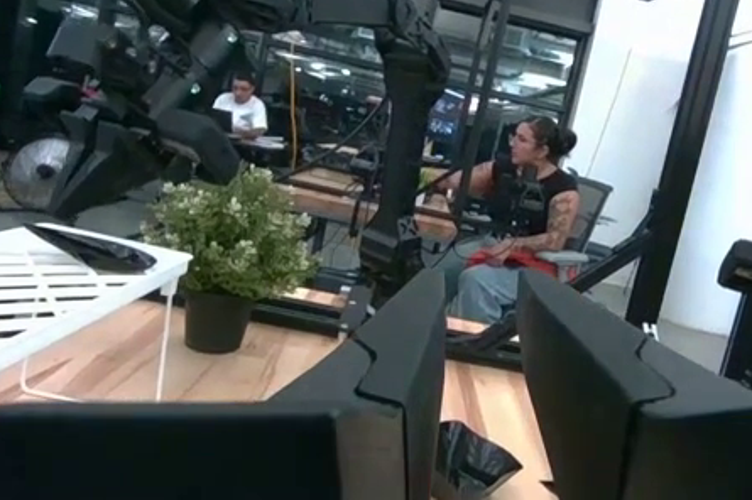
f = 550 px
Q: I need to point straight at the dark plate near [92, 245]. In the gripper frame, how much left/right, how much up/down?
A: 28.0 cm to the left, then 12.3 cm down
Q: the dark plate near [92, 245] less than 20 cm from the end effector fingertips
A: No
